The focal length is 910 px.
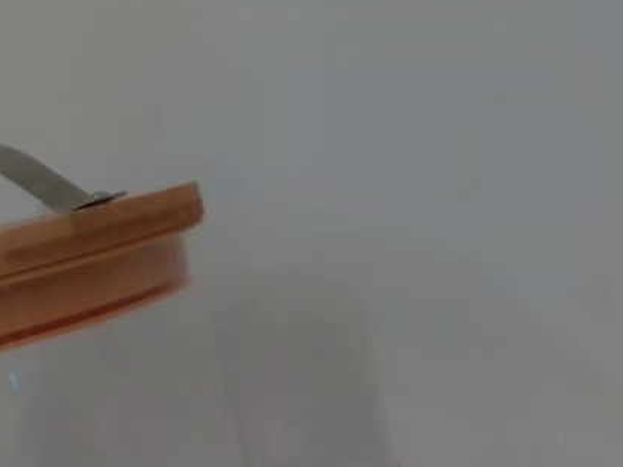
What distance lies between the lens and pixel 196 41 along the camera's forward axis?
44.1 cm

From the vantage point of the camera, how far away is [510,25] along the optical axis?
1.245ft

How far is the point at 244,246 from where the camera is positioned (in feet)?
1.466

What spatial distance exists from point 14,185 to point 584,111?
30.2 cm

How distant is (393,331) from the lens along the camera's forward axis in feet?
1.382

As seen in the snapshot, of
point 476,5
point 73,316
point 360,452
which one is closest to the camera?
point 73,316

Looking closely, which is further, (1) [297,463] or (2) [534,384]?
(1) [297,463]

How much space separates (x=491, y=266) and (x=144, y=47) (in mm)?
199

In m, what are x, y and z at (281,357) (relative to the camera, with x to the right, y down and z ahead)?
(-0.015, 0.061, 0.449)

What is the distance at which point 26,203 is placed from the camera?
50.2 cm

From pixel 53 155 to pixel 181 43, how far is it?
0.097 meters

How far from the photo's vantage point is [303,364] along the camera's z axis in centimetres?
44.4

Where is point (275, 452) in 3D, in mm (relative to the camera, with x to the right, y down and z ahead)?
(-18, 111, 460)

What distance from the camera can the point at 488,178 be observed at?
39.2cm

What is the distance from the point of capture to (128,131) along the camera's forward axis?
0.465 metres

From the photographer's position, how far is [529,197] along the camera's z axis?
1.265 feet

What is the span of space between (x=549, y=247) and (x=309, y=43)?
0.139 m

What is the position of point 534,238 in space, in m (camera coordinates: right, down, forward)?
(0.093, 0.002, 0.388)

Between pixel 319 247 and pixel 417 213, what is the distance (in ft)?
0.169

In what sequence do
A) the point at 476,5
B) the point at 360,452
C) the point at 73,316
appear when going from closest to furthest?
the point at 73,316 < the point at 476,5 < the point at 360,452

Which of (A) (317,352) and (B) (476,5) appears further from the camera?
(A) (317,352)

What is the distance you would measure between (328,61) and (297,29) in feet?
0.068
